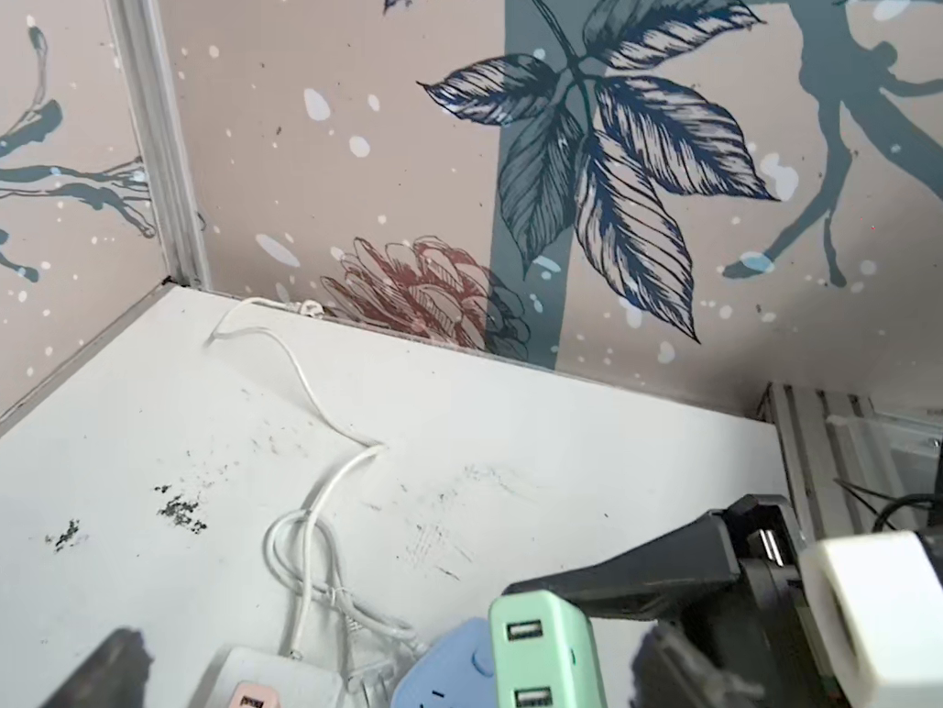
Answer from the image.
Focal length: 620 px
Sweeping your eyes across this photo in one direction, from which side, right or left, should you start so that the teal plug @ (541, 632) is seen before the power strip?
[A] left
[B] right
Answer:
B
To pan the camera from the power strip toward the teal plug, which way should it turn, left or right?
[A] left
[B] right
Answer:
B
Moving the teal plug and the power strip only sideways so that one eclipses the other as seen from the camera, which does the eclipsing, the teal plug or the power strip?
[A] the teal plug
[B] the power strip
Answer:
A
